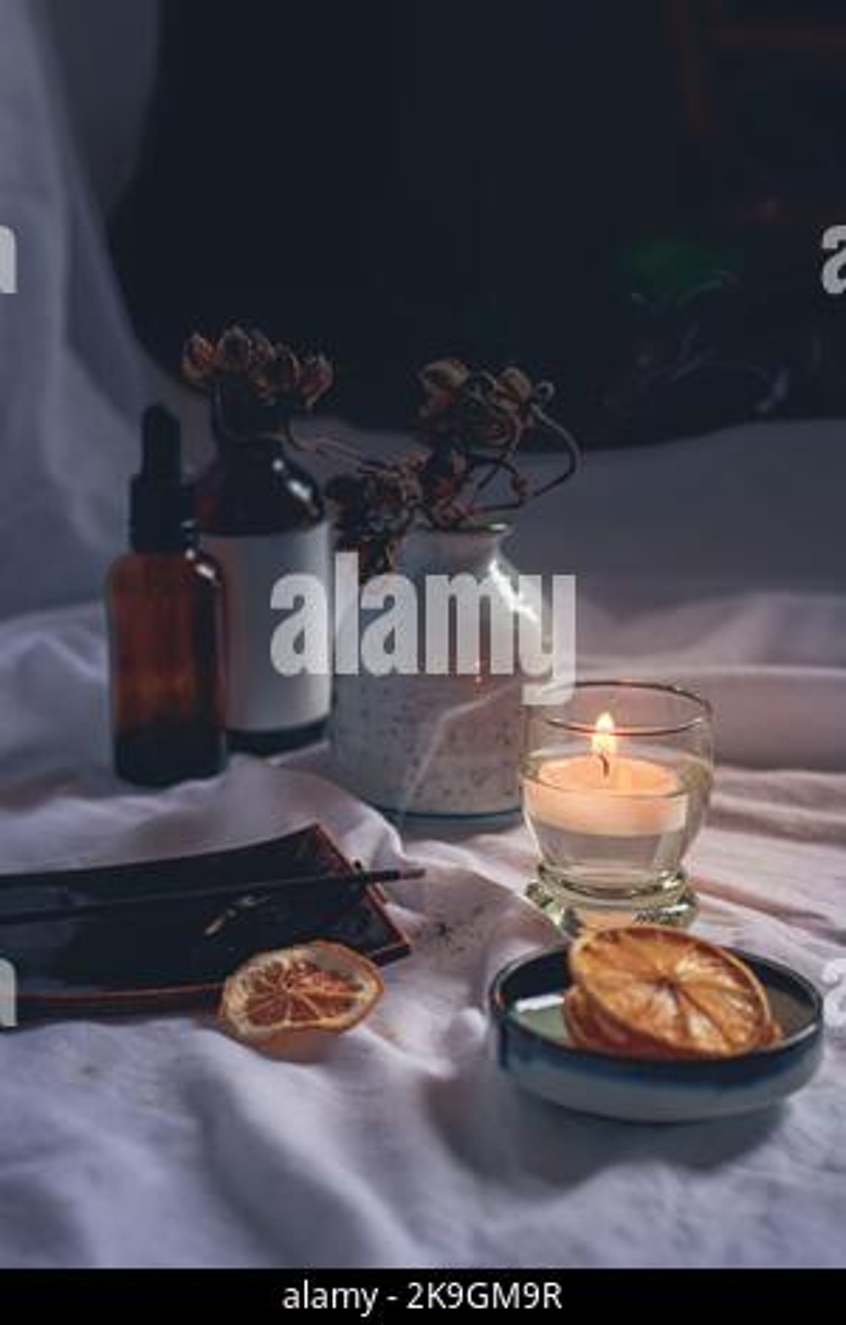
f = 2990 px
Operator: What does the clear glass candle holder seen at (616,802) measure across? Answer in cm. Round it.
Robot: 5 cm
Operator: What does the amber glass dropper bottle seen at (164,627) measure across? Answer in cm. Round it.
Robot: 3 cm
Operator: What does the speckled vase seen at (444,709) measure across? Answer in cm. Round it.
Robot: 5 cm
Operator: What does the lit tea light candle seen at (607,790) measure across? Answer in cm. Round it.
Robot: 4 cm
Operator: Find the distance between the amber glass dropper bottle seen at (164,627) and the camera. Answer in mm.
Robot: 902 mm
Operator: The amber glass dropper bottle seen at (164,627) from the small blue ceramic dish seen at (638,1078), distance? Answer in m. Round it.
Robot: 0.29 m
